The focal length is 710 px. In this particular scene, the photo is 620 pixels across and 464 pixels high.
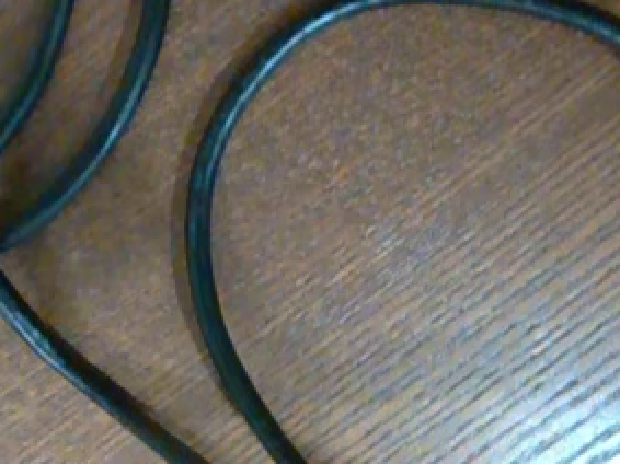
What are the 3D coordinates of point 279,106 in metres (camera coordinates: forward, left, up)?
(0.159, 0.007, 0.028)

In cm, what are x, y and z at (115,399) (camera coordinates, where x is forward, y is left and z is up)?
(15.9, 4.4, -3.8)

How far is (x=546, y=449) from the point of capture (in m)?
0.169

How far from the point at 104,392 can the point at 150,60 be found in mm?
75

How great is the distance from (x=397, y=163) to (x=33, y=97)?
0.081 m

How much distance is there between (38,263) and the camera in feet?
0.522

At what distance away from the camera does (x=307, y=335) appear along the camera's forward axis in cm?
16.4

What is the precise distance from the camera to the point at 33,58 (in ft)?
0.503

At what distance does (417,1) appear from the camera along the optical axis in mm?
157

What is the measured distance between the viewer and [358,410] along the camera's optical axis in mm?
166

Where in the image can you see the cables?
(200,244)

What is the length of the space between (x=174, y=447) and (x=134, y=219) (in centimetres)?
5.3

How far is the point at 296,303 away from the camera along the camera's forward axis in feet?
0.535

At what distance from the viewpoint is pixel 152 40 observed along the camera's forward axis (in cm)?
15.3

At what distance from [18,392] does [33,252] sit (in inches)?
1.30
